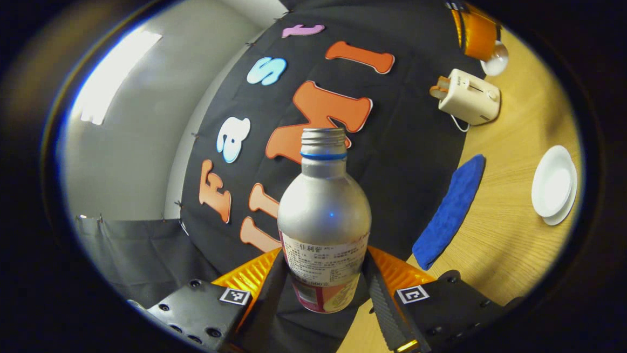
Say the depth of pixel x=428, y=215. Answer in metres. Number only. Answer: 0.461
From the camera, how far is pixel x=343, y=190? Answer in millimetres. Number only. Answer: 95
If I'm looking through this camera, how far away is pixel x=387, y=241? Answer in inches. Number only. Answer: 19.6
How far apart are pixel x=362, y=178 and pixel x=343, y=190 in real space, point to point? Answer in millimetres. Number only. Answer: 470
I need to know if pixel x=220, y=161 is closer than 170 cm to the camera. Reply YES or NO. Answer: YES
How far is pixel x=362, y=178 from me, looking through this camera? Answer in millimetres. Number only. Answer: 543
